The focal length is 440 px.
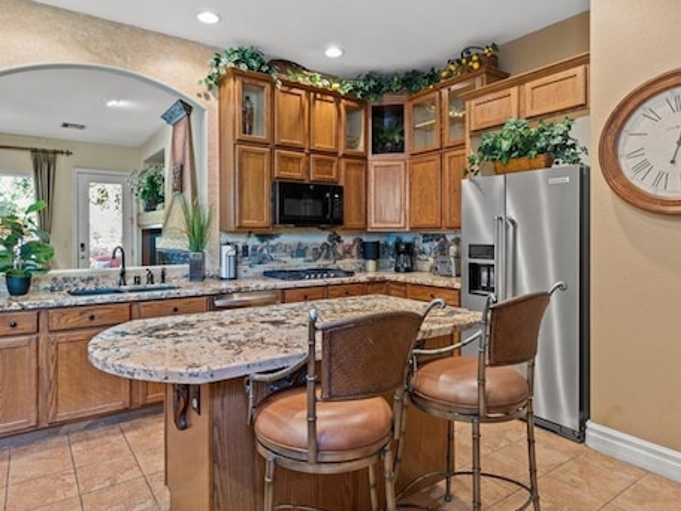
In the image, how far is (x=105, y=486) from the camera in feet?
7.72

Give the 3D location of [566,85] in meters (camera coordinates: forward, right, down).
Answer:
(3.15, 1.59, -1.20)

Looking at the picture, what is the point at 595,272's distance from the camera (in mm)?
2824

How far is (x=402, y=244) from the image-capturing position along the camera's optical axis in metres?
5.02

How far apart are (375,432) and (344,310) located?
843mm

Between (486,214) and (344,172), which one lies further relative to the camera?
(344,172)

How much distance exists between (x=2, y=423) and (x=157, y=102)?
3.23 m

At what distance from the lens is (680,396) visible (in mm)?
2484

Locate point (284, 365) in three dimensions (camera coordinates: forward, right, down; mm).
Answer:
(1487, -189, 363)

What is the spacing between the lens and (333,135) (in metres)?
4.46

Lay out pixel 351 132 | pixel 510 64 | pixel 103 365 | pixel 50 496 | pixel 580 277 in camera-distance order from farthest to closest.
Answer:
pixel 351 132, pixel 510 64, pixel 580 277, pixel 50 496, pixel 103 365

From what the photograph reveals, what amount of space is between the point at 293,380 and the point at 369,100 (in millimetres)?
3644

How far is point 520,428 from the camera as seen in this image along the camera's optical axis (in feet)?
10.3

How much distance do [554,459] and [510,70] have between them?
10.3ft

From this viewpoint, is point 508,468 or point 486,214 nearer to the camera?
point 508,468

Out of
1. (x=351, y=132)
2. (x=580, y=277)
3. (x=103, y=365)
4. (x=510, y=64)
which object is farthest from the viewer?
(x=351, y=132)

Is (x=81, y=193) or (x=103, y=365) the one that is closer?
(x=103, y=365)

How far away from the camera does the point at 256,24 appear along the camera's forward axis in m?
3.54

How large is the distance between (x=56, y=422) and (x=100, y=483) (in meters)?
0.76

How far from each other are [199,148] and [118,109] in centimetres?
150

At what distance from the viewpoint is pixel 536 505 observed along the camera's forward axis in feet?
5.99

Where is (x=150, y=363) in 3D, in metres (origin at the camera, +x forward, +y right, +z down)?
(1.35, -0.58, 0.33)

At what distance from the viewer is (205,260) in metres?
3.99
